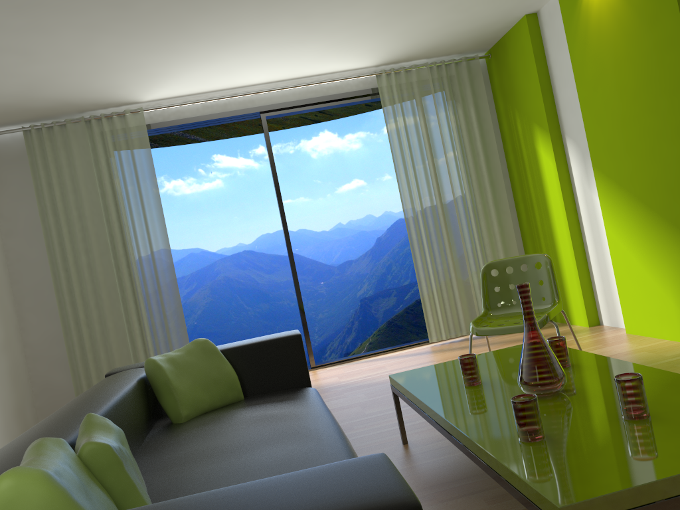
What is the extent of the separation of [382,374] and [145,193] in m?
2.56

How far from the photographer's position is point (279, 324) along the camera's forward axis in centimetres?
1154

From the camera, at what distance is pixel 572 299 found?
16.5 feet

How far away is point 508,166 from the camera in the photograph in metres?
5.71

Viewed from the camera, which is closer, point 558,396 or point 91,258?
point 558,396

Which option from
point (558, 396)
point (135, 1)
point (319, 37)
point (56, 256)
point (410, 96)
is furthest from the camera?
point (410, 96)

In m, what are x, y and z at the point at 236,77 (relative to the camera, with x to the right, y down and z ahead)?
(-0.88, -1.50, 4.98)

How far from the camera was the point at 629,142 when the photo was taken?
3905 mm

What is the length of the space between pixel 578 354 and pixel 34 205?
4.59 meters

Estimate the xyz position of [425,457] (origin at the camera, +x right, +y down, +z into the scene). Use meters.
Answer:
(0.39, 0.92, 2.67)

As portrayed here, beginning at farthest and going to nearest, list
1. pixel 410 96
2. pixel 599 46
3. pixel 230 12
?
pixel 410 96, pixel 599 46, pixel 230 12

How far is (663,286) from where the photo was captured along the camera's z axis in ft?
12.6

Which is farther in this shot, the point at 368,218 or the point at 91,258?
the point at 368,218

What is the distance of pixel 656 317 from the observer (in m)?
3.98

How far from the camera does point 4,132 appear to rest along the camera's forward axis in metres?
4.99

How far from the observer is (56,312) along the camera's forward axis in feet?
16.8

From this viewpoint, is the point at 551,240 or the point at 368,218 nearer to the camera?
the point at 551,240

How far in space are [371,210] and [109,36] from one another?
323 inches

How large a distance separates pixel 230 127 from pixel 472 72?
6.87m

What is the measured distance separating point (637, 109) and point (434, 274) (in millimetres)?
2267

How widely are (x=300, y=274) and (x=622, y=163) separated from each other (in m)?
8.15

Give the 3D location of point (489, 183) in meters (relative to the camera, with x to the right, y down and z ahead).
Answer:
(1.41, -0.67, 5.55)

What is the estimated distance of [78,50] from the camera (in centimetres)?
386
